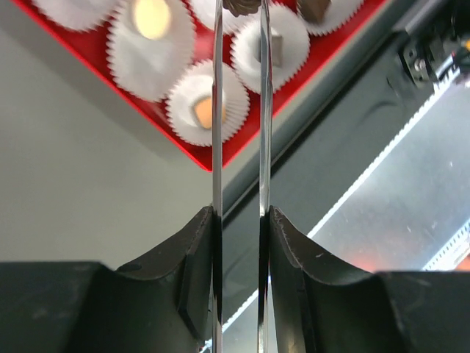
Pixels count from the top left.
L/R offset to the tray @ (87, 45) from the tips? In inches, please. -> left: 4.5 inches
L/R offset to the chocolate @ (313, 10) from the tips? In inches, please. -> right: 2.7 inches
Along the approach vector, what's the offset from the TCP to the chocolate @ (313, 10)? In inches, please. -> 8.3 inches
Please tell me the depth of the tray as seen from the camera. In inches, please. -> 8.3 inches
